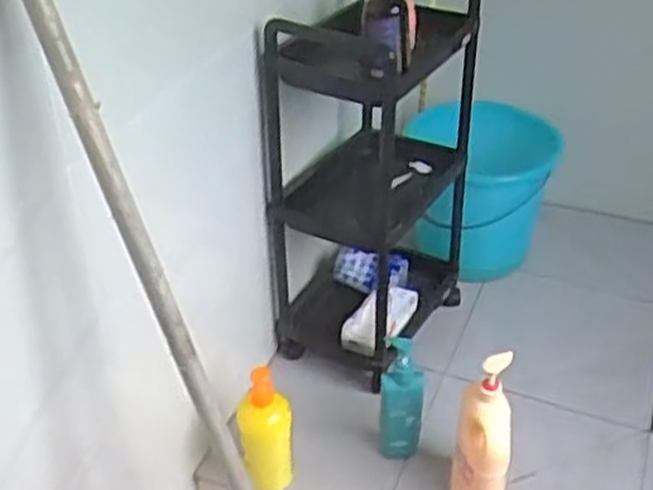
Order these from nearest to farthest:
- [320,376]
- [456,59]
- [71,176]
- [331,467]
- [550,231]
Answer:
[71,176] → [456,59] → [331,467] → [320,376] → [550,231]

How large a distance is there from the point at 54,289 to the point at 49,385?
0.13m

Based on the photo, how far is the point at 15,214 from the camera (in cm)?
95.9

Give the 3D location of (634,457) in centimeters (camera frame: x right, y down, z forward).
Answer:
(51.5, 35.6, 142.1)

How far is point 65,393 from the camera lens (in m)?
1.10

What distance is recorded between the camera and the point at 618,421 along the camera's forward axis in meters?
1.48

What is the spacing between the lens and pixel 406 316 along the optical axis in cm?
155.1

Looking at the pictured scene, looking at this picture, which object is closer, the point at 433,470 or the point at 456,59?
the point at 456,59

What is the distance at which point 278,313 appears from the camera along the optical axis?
5.177ft

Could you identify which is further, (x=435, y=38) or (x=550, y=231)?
(x=550, y=231)

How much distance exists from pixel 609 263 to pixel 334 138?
0.63 metres

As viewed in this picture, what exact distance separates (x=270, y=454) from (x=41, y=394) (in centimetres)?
39.9

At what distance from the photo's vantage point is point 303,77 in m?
1.19

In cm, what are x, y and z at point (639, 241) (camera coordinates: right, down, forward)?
(63.8, -0.6, 173.1)

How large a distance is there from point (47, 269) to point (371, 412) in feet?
2.24

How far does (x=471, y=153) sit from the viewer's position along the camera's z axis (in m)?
1.51

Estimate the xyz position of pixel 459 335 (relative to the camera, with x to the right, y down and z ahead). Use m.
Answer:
(0.245, 0.167, 1.583)

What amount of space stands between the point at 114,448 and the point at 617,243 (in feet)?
3.53

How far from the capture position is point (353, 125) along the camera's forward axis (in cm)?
152.5

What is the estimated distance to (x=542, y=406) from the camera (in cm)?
150.1

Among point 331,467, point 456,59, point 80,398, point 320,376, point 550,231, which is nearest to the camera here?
point 80,398

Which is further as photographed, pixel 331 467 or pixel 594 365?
pixel 594 365

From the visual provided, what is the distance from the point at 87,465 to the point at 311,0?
0.77 metres
